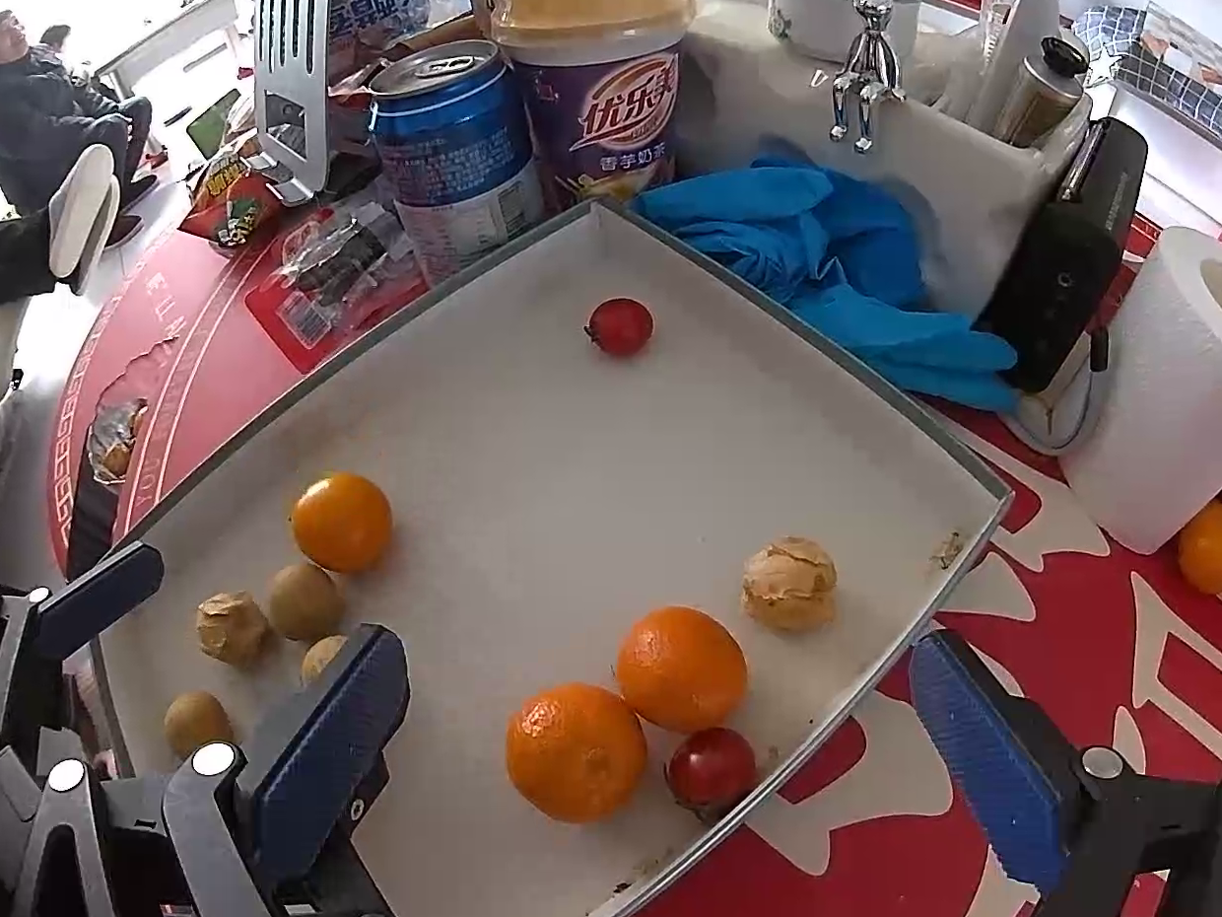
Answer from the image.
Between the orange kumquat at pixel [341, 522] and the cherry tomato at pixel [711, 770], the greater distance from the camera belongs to the orange kumquat.
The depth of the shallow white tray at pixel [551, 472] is twenty-one centimetres.
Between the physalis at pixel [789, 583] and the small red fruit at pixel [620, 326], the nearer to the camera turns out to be the physalis.
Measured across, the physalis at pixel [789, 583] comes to three centimetres.
